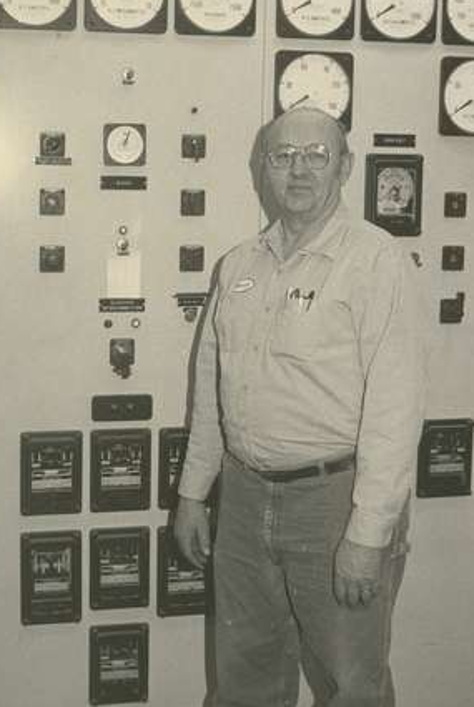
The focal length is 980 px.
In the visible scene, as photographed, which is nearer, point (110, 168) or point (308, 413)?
point (308, 413)

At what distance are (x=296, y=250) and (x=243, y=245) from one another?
26 centimetres

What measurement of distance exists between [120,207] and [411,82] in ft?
3.34

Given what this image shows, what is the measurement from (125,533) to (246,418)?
78cm

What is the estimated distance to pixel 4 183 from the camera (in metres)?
2.87

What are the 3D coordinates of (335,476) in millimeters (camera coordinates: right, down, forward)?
(244, 306, 2477)

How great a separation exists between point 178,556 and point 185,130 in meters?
1.34

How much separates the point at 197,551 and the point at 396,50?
167 centimetres

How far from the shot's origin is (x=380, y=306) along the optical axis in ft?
7.85

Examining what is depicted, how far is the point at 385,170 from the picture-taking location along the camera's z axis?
3.11 meters

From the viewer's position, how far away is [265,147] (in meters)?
2.60

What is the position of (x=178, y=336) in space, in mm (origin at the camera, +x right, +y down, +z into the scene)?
(-183, -53, 3070)

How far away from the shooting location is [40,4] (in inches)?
111

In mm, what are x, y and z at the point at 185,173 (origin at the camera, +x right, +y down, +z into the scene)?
(-159, -555, 2991)

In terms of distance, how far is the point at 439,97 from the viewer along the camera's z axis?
3142 mm

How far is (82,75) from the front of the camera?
2.88 m

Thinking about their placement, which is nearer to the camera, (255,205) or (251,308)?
(251,308)

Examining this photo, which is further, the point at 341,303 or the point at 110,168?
the point at 110,168

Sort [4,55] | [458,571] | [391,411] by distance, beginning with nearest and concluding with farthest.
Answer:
1. [391,411]
2. [4,55]
3. [458,571]

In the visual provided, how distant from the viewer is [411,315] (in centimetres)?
240

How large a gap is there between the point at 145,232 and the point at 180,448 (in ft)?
2.28

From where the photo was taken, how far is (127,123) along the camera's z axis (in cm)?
292

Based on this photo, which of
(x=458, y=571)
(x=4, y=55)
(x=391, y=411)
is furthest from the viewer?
(x=458, y=571)
